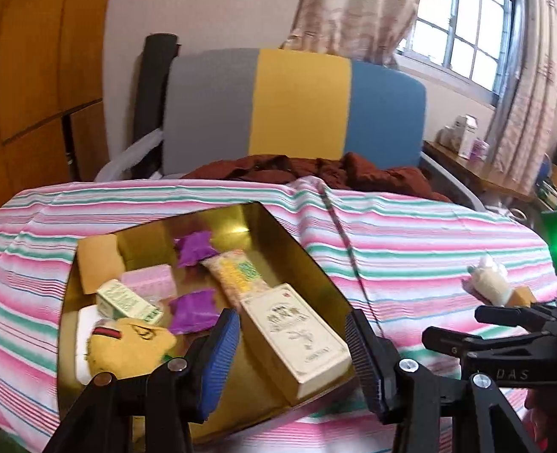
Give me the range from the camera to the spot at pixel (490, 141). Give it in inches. 48.8 inches
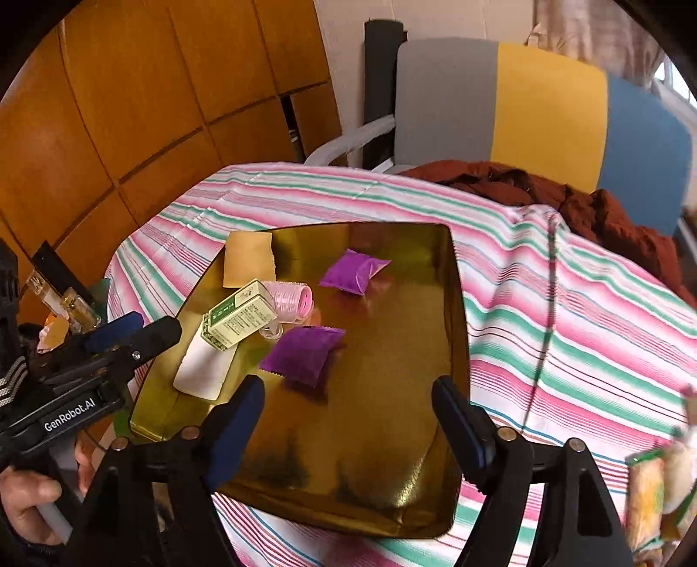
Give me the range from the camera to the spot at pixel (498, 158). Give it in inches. 26.6 inches
